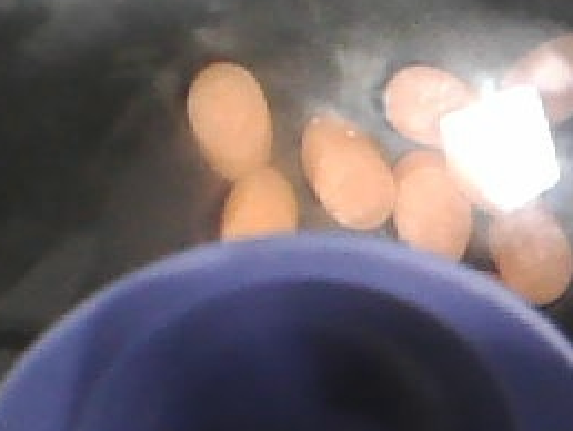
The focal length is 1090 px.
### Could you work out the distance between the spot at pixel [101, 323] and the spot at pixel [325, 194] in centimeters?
16

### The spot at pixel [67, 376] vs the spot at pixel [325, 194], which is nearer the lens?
spot at pixel [67, 376]

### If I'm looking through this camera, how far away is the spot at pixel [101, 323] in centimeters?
9

